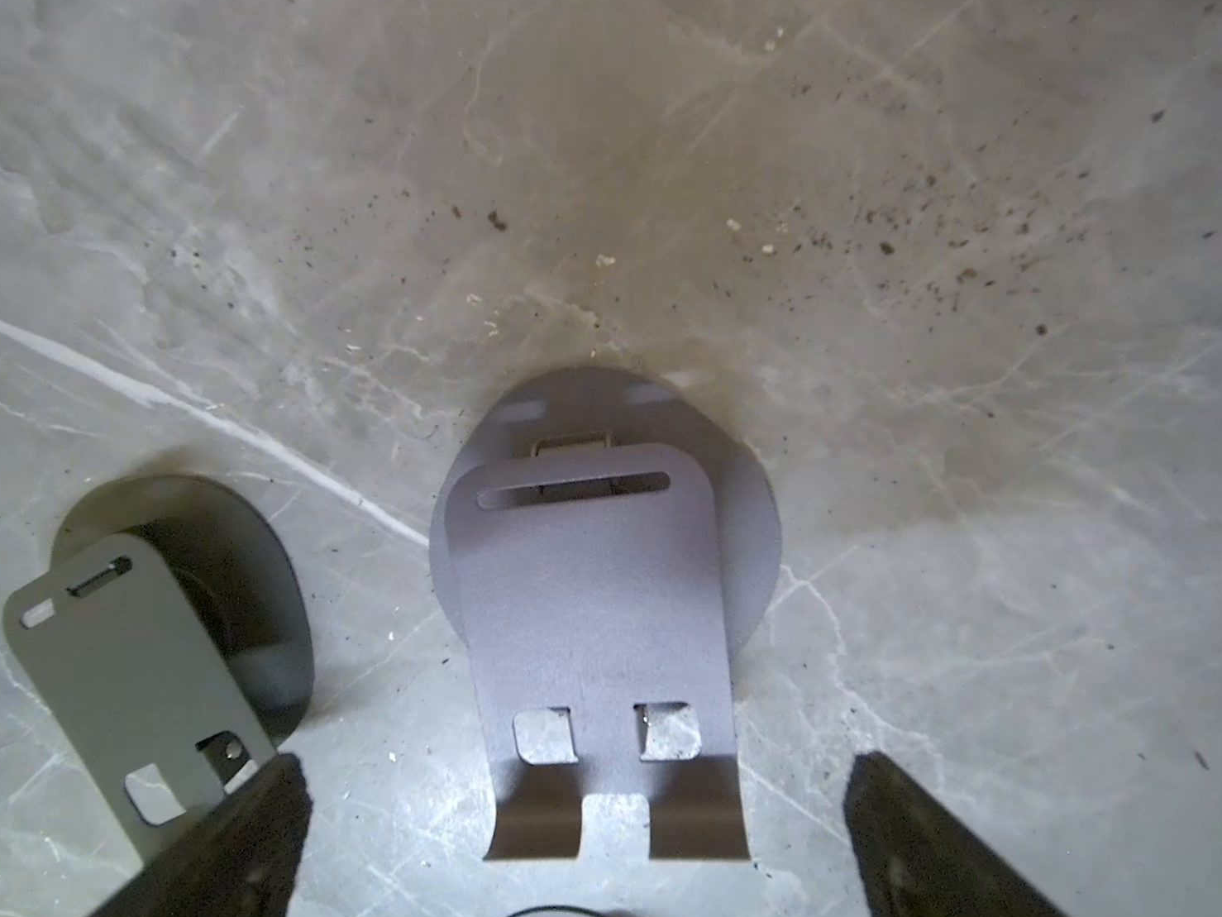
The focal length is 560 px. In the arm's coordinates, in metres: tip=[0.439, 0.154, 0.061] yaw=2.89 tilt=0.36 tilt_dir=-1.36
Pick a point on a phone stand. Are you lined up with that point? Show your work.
Phone stand: pixel (593, 611)
Spot straight below the gripper: (593, 687)
Offset right in the picture ≈ 0.001 m
Offset up in the picture ≈ 0.018 m
Picture right, in the arm's axes = (cos(yaw), sin(yaw)) = (cos(2.89), sin(2.89)) = (-0.969, 0.249)
Picture up, in the arm's axes = (-sin(yaw), cos(yaw)) = (-0.249, -0.969)
Move = offset right * picture right + offset up * picture up = 0.001 * (-0.969, 0.249) + 0.018 * (-0.249, -0.969) = (-0.005, -0.017) m
Target = tip + move = (0.439, 0.154) + (-0.005, -0.017) = (0.434, 0.137) m
Distance to move = sqrt((-0.005)^2 + (-0.017)^2) = 0.018 m
Lined up (within 0.02 m)? 0.018 < 0.02, so yes
